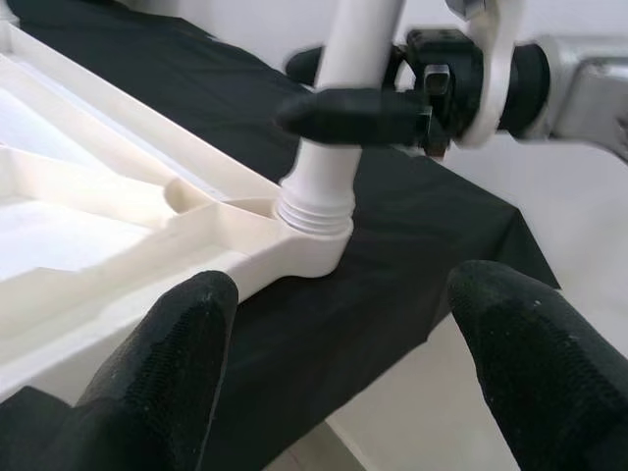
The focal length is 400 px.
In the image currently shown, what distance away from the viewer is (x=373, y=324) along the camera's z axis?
1.103ft

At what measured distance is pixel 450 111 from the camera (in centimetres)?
20.6

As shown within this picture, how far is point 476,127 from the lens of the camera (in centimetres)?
20.6

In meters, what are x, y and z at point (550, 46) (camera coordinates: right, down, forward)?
(0.119, -0.096, 0.203)

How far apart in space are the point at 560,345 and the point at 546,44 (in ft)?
0.647

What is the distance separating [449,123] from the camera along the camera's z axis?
210 mm

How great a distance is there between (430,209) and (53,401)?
0.433 meters

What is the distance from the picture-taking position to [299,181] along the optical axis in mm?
267

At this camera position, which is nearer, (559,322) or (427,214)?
(559,322)

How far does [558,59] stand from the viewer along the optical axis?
200 mm

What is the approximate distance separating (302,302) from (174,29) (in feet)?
2.733

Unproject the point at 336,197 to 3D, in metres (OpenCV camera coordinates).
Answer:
(0.013, -0.025, 0.272)

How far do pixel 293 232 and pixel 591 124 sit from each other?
0.184 metres

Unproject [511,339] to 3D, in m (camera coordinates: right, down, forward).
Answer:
(0.037, 0.020, 0.076)

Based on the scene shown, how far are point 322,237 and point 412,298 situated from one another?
0.454ft

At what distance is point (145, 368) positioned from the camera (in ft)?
0.207

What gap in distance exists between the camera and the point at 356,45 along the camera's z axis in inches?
8.29

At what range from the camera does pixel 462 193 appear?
507 millimetres

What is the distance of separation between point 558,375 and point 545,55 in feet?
0.642

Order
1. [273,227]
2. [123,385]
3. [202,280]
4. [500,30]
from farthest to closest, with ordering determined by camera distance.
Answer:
1. [273,227]
2. [500,30]
3. [202,280]
4. [123,385]

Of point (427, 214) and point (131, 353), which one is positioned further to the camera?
point (427, 214)

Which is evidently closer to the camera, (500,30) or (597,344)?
(597,344)

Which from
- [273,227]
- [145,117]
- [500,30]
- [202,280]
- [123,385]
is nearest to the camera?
[123,385]
